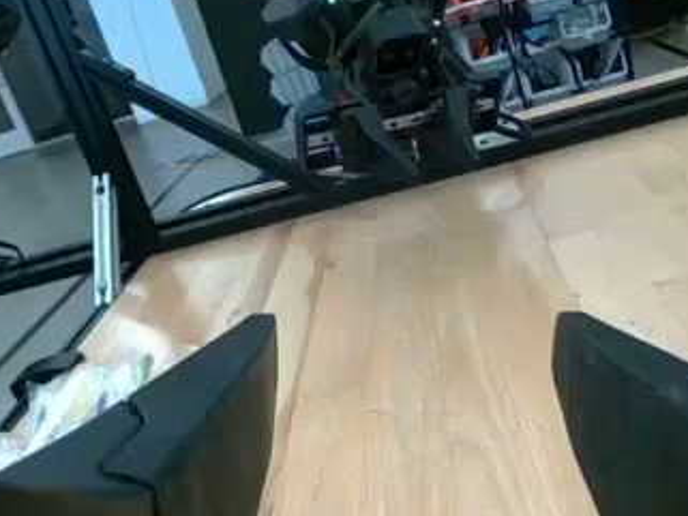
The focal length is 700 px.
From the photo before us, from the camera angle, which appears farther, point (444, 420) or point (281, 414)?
point (281, 414)

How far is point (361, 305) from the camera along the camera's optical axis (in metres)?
0.535

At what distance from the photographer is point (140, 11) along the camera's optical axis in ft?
14.735

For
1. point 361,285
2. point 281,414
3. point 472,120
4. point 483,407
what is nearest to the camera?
point 483,407

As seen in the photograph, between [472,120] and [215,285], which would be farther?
[472,120]

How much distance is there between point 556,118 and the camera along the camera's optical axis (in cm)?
75.8

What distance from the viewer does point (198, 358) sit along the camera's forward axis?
0.087 m

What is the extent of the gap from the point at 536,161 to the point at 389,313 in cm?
28.8

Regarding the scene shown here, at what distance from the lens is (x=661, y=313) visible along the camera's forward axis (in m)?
0.411

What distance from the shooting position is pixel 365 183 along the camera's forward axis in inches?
29.80

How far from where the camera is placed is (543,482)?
32.2 centimetres

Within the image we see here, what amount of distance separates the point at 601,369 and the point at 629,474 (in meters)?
0.013

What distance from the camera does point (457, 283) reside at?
0.521m

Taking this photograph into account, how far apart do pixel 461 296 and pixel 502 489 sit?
0.194 meters

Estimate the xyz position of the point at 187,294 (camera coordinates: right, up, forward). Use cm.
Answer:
(-15.0, -3.4, 66.7)

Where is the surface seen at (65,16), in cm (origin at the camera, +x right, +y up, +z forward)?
(-28.9, 25.2, 70.5)

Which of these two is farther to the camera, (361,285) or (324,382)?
(361,285)

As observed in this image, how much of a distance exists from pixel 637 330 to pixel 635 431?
0.349 metres

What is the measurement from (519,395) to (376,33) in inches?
14.37

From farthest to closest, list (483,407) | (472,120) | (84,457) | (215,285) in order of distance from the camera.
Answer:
(472,120), (215,285), (483,407), (84,457)

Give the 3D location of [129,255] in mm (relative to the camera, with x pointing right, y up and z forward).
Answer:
(-244, 3, 792)

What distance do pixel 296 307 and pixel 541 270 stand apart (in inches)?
7.64

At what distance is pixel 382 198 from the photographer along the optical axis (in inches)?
29.54
